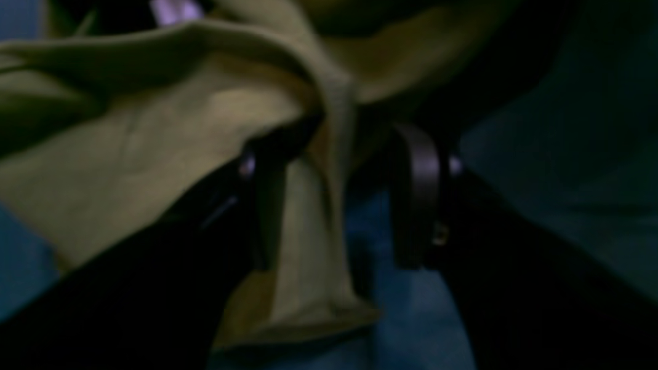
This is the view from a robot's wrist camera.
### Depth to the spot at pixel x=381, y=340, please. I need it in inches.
7.0

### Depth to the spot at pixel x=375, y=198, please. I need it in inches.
6.5

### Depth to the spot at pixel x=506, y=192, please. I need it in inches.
5.8

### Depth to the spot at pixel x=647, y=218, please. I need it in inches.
5.2

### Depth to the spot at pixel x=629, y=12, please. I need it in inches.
4.8

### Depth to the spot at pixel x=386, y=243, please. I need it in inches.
6.5

